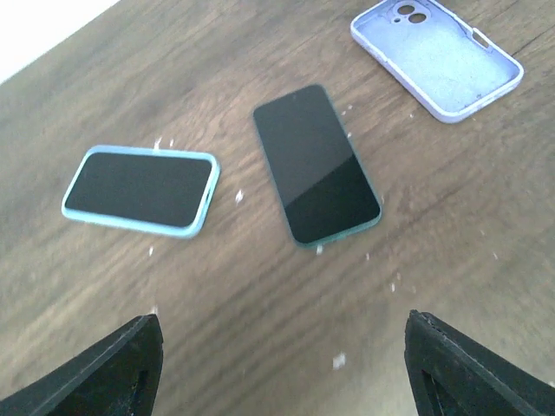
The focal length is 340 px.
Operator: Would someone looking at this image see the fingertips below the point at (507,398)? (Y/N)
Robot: N
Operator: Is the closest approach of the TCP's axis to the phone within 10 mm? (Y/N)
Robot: N
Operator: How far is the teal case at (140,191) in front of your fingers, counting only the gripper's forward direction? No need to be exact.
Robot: 212 mm
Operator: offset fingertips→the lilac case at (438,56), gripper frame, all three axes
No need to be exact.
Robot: right 138 mm / up 70 mm / forward 256 mm
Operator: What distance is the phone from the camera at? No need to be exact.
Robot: 275 mm
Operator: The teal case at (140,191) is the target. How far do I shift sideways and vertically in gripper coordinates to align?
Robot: left 127 mm / down 41 mm
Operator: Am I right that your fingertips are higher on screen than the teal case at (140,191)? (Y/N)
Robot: N
